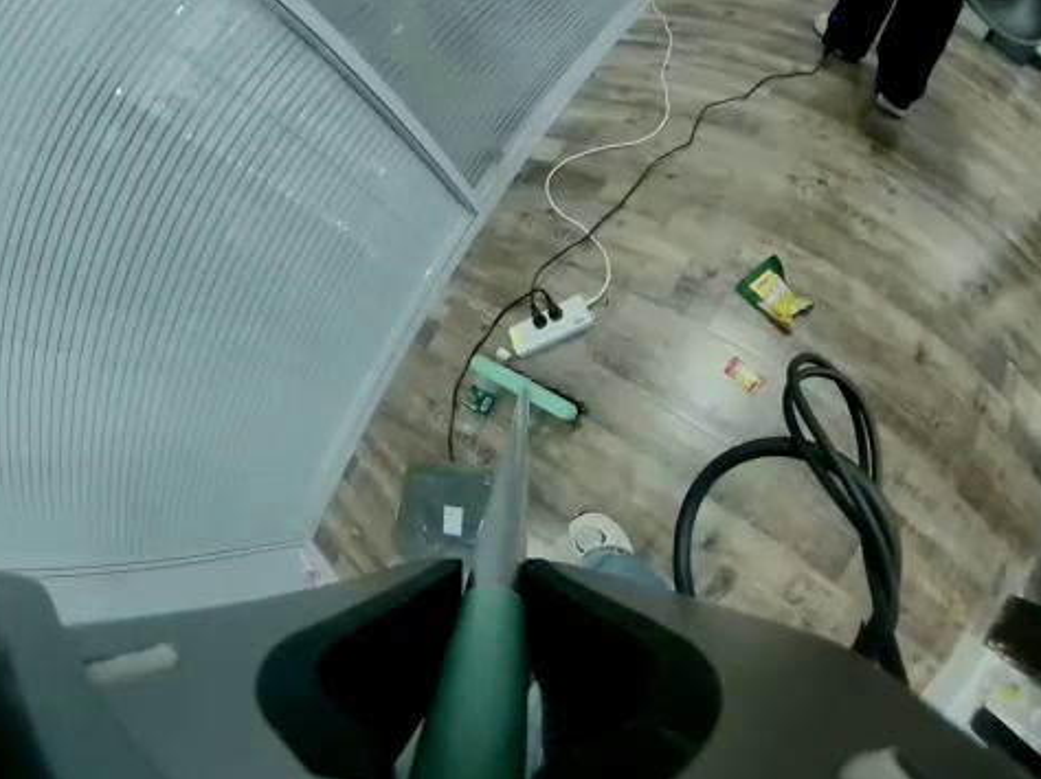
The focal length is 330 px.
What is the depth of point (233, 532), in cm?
81.0
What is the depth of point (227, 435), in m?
0.68
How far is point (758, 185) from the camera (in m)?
0.59
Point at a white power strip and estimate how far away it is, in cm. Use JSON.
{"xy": [576, 319], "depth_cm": 72.8}
